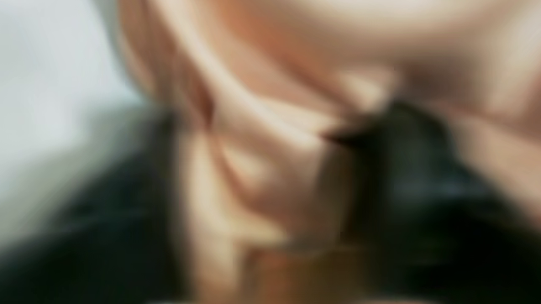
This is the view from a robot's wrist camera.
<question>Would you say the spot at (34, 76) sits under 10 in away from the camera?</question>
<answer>yes</answer>
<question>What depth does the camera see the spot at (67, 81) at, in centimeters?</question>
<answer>11.9</answer>
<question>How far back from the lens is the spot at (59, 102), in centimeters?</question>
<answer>11.8</answer>
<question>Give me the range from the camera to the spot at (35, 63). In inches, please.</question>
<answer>4.7</answer>
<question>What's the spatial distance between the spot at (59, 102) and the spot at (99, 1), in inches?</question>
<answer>1.1</answer>
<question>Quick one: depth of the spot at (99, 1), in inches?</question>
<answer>4.8</answer>
